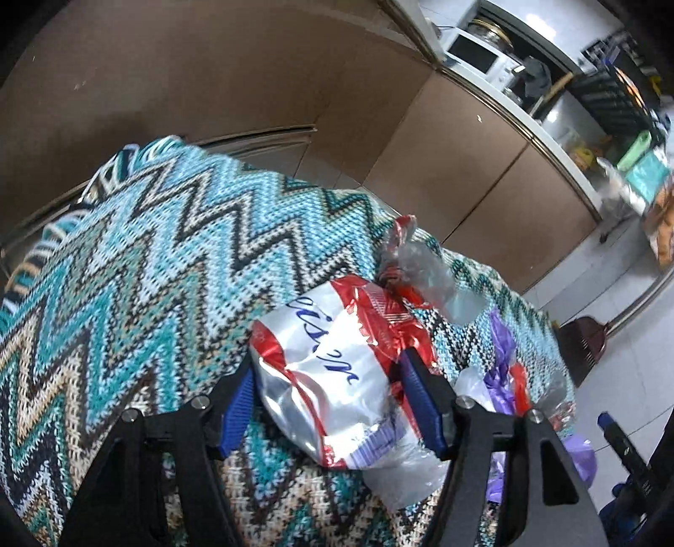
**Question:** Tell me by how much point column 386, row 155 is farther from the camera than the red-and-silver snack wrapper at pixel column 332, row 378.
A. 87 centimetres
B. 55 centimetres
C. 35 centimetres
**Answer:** A.

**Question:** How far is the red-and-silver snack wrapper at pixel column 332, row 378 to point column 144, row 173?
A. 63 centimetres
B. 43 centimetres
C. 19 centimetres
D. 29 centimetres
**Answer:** C.

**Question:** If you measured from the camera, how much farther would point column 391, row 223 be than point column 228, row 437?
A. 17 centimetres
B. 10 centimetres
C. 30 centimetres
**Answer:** A.

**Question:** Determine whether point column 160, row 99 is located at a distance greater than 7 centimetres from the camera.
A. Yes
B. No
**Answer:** A.

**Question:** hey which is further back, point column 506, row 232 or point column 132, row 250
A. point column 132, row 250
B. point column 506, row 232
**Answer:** B.

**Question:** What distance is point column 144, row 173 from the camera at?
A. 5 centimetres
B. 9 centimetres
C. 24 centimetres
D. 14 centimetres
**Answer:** D.

